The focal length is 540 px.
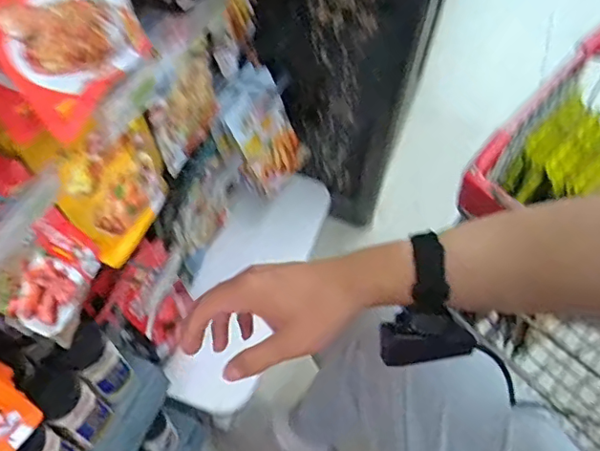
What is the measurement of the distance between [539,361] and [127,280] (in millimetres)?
579

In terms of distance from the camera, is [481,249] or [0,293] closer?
[481,249]

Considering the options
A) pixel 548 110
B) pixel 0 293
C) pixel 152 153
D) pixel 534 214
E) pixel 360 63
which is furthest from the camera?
pixel 360 63

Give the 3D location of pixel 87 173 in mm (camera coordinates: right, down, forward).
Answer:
(-239, -58, 605)

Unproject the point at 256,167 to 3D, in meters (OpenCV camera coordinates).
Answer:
(-0.084, -0.112, 1.041)

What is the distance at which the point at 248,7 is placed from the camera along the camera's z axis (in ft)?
3.022

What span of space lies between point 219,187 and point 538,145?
603 mm

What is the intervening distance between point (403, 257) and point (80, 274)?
0.371 metres

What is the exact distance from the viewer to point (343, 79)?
103.3 cm

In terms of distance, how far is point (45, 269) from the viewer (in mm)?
548

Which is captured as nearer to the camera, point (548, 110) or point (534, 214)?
point (534, 214)

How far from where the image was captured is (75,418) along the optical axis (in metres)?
0.608

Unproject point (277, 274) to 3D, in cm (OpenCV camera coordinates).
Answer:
(-1.7, 3.8, 41.9)

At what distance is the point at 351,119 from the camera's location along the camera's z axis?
3.655ft

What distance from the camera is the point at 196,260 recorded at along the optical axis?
1001 mm

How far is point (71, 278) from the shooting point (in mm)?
580

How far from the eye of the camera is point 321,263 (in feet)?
1.383

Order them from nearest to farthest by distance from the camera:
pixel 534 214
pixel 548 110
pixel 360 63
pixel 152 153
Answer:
pixel 534 214 < pixel 548 110 < pixel 152 153 < pixel 360 63

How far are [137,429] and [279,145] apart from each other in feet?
1.922

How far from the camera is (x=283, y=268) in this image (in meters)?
0.422

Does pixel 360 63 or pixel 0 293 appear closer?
pixel 0 293

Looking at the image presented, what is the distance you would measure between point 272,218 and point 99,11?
708 millimetres

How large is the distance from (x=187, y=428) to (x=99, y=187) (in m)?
0.481
